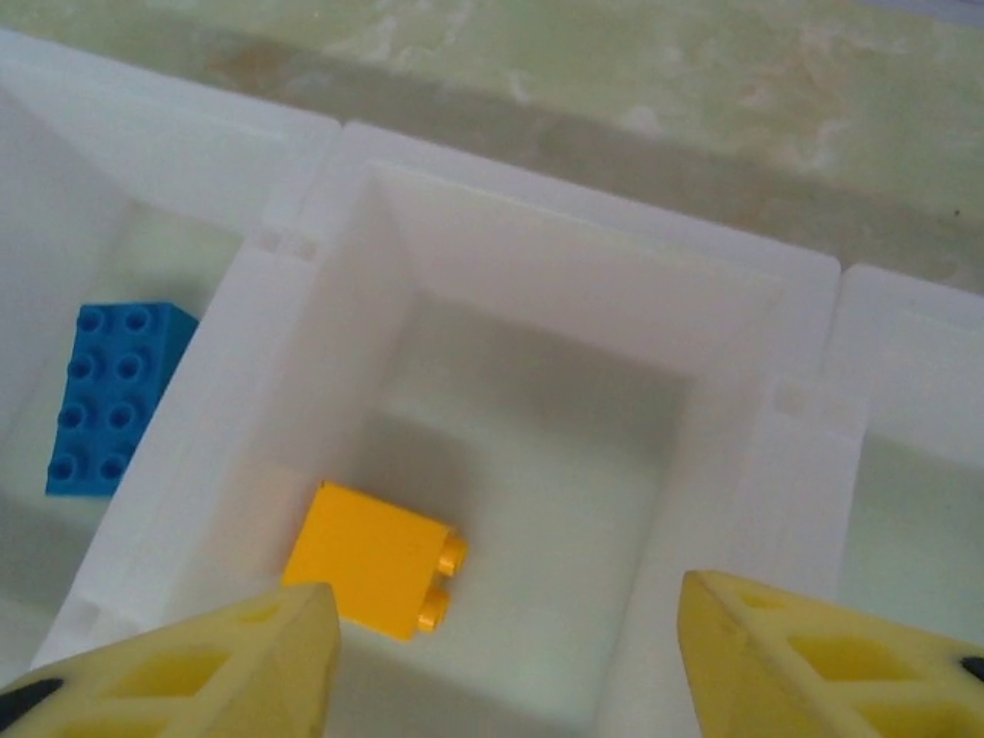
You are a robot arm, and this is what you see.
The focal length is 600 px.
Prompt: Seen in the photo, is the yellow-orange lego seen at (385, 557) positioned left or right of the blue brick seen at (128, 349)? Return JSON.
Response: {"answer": "right"}

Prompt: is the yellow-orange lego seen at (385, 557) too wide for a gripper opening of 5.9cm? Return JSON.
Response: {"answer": false}

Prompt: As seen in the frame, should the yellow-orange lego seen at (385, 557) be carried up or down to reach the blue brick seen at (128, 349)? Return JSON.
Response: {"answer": "up"}

